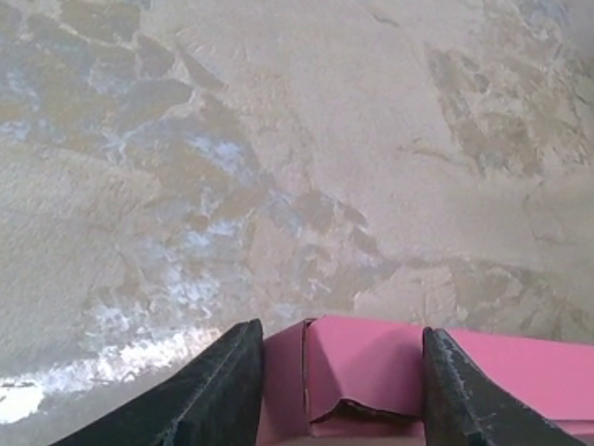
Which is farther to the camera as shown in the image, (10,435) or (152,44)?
(152,44)

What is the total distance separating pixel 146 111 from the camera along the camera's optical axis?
0.238 meters

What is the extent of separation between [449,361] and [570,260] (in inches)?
10.08

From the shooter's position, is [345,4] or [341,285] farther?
[345,4]

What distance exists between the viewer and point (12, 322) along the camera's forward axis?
186mm

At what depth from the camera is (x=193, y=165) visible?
0.781ft

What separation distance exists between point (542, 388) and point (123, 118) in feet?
0.539

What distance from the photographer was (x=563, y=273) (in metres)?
0.332

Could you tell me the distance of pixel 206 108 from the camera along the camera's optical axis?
0.826ft

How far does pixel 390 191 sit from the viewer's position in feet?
0.941

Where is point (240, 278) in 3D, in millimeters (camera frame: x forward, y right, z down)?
(229, -19, 20)

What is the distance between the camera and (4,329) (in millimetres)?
184

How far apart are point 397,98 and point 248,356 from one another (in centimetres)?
21.2

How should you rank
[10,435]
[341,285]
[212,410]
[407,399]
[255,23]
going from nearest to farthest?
1. [212,410]
2. [407,399]
3. [10,435]
4. [341,285]
5. [255,23]

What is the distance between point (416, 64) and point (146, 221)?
0.185 meters

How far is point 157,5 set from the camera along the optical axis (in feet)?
0.854

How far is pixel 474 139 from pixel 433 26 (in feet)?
0.240

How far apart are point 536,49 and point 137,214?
315 millimetres

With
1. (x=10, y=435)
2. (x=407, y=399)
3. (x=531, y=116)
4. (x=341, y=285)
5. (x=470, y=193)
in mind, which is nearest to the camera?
(x=407, y=399)

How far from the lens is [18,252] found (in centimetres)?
19.5

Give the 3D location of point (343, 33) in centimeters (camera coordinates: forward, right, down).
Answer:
(31.5, 2.3, -9.3)

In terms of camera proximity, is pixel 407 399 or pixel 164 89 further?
pixel 164 89

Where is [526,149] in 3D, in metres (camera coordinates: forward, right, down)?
(0.362, 0.135, -0.043)
